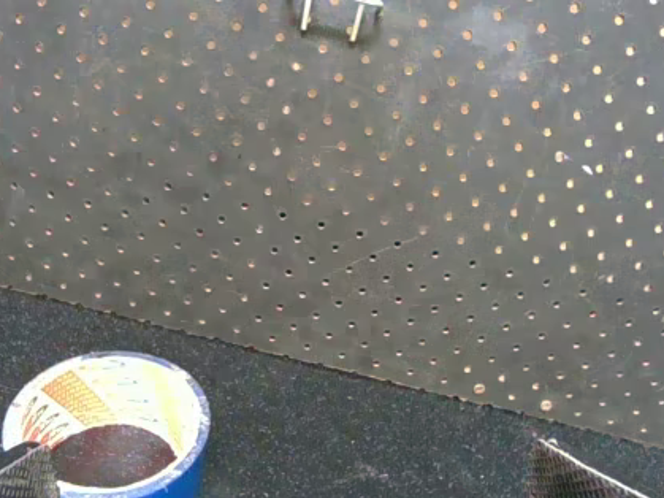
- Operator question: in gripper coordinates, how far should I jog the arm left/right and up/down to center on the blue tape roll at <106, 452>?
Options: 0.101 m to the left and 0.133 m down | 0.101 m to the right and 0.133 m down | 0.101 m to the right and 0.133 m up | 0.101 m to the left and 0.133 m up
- 0.101 m to the left and 0.133 m down
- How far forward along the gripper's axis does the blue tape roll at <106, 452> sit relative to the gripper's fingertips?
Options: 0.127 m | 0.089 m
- 0.127 m
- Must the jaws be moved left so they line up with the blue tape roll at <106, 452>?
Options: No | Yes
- Yes
